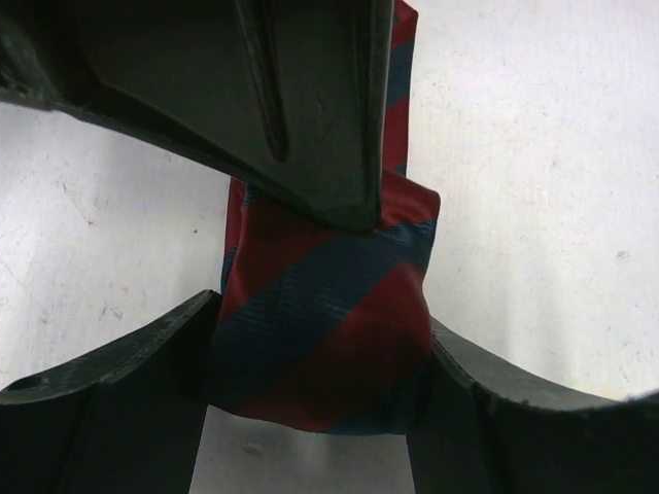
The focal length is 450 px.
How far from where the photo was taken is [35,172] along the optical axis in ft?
0.541

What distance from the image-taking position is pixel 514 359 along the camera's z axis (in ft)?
0.502

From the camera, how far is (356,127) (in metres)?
0.089

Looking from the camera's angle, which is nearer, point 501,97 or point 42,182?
point 42,182

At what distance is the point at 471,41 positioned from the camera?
0.193m

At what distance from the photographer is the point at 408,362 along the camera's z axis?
0.101m

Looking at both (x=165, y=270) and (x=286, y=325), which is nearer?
(x=286, y=325)

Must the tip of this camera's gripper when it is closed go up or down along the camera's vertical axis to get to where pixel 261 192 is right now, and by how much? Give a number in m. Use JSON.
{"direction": "up", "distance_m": 0.031}

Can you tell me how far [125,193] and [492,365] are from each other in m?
0.139

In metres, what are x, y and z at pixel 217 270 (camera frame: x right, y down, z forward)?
(-0.040, 0.008, 0.157)

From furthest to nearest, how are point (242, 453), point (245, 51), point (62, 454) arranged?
point (242, 453), point (245, 51), point (62, 454)

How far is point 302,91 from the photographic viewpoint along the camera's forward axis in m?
0.085

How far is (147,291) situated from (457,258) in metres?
0.111

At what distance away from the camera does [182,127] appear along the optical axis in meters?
0.089

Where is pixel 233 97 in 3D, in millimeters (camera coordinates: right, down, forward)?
(-19, -29, 85)

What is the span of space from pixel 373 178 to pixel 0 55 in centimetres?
7.1

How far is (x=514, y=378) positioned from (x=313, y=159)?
5.7cm

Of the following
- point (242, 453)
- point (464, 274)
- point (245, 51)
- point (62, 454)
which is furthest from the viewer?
point (464, 274)

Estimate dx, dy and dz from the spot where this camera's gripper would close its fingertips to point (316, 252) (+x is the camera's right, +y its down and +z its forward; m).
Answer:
(0.005, -0.017, -0.048)

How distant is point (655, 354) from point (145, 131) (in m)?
0.176

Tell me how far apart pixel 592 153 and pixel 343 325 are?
14.2 cm

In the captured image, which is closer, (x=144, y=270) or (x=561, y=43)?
(x=144, y=270)

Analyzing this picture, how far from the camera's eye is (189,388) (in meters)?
0.114

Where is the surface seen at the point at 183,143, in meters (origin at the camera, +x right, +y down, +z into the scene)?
(-0.030, -0.021, 0.091)

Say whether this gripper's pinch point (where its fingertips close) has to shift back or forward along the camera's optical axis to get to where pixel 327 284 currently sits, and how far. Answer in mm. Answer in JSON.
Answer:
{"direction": "back", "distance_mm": 50}

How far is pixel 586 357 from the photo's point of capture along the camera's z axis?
154mm

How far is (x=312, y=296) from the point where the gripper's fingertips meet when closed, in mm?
52
